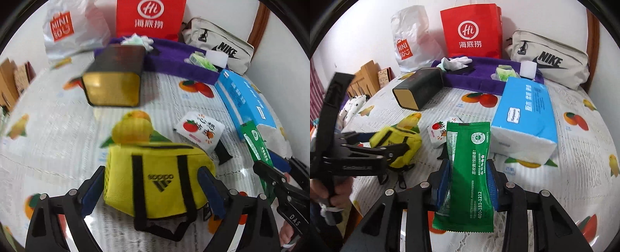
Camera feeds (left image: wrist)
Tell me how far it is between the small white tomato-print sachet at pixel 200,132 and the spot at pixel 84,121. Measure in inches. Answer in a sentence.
Measured in 3D, the distance from the small white tomato-print sachet at pixel 200,132 to the spot at pixel 84,121 is 6.6 in.
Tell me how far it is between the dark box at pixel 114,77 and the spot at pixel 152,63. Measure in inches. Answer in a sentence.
Measured in 3D, the distance from the dark box at pixel 114,77 to the spot at pixel 152,63 is 5.1 in.
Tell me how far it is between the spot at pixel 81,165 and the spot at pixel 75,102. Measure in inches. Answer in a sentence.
Measured in 3D, the distance from the spot at pixel 81,165 to the spot at pixel 75,102 is 4.5 in.
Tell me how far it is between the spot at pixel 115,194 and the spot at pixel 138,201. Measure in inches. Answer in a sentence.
Measured in 3D, the distance from the spot at pixel 115,194 to the spot at pixel 138,201 is 0.8 in.
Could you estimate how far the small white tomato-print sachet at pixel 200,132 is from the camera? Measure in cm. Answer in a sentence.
Relative to the camera, the small white tomato-print sachet at pixel 200,132 sits at a depth of 15.8 cm.
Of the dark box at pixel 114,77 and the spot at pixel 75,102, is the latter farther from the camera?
Yes.
